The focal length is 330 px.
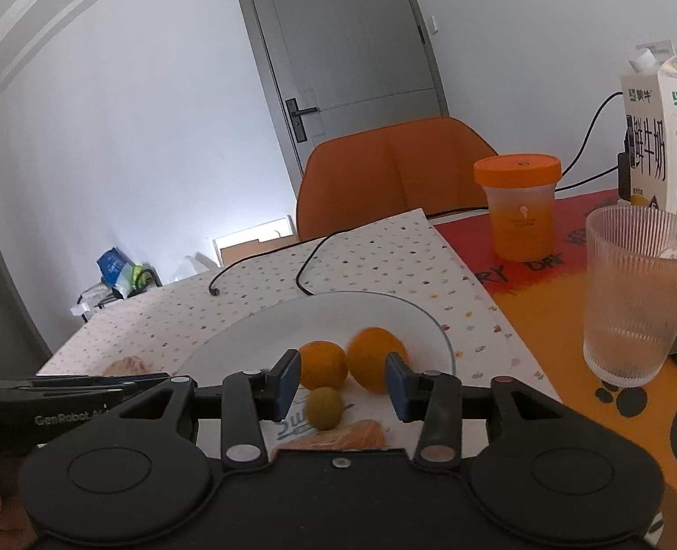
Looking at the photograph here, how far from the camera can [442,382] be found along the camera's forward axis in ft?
0.300

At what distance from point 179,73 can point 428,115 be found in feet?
4.521

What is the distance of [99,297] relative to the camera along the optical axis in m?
1.742

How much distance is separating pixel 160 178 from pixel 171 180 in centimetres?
7.4

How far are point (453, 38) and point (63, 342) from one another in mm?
3467

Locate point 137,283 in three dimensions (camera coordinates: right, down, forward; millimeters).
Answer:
(-1192, 49, 1712)

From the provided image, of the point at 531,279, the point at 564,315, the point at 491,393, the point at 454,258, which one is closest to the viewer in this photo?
the point at 491,393

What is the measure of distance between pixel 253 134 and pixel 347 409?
167.3cm

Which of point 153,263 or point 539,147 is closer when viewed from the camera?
point 539,147

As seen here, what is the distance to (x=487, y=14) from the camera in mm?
785

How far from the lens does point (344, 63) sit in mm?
1443

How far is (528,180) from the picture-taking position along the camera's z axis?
0.283 meters

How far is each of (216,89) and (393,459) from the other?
187.1 cm

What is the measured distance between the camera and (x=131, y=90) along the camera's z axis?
1.427m

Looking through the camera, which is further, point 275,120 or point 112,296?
point 112,296

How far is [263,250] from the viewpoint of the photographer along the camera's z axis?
5.790ft

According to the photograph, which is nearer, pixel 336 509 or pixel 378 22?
pixel 336 509

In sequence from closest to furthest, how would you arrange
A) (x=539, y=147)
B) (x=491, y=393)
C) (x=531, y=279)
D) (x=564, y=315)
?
(x=491, y=393)
(x=564, y=315)
(x=531, y=279)
(x=539, y=147)

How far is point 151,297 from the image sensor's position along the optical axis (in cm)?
55.8

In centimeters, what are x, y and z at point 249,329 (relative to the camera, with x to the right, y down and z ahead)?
(-8.0, 4.8, 28.6)

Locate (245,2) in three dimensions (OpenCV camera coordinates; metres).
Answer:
(-0.497, -1.444, 1.258)

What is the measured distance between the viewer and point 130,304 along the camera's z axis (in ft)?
1.840

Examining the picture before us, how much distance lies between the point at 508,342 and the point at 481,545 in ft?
0.716
